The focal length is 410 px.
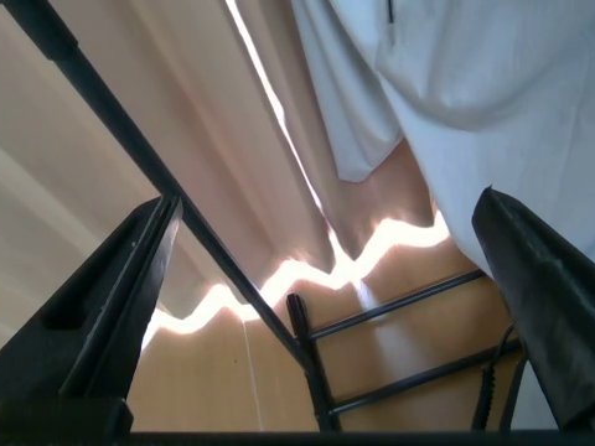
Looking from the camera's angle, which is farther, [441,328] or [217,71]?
[441,328]

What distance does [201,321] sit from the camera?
3.057 feet

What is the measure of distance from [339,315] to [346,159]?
0.354 meters

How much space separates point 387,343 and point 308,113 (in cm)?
47.4

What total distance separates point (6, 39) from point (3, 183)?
218mm

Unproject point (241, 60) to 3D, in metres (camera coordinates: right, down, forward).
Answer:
(-0.071, -0.208, 0.514)

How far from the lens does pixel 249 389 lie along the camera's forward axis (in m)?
0.811

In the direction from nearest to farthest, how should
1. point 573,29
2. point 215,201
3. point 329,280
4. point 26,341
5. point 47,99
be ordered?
point 26,341
point 573,29
point 47,99
point 215,201
point 329,280

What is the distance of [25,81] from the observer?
45.5cm

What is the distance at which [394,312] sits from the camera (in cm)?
82.9

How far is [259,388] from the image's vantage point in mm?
806

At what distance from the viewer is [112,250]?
12.3 cm

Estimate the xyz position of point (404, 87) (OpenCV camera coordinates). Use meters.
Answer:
(0.109, -0.137, 0.405)

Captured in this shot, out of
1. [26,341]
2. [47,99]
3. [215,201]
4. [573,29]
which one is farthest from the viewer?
[215,201]

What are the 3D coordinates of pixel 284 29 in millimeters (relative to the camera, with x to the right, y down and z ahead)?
(-16, -250, 518)

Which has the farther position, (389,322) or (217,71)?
(389,322)

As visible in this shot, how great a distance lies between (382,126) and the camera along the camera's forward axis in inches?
22.06

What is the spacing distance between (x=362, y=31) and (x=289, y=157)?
0.283 metres

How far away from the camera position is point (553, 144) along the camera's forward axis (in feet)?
1.040

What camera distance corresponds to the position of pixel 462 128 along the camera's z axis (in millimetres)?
394

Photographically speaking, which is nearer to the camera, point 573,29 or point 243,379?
point 573,29

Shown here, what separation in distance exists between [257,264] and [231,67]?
0.418m

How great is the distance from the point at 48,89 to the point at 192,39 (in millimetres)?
180
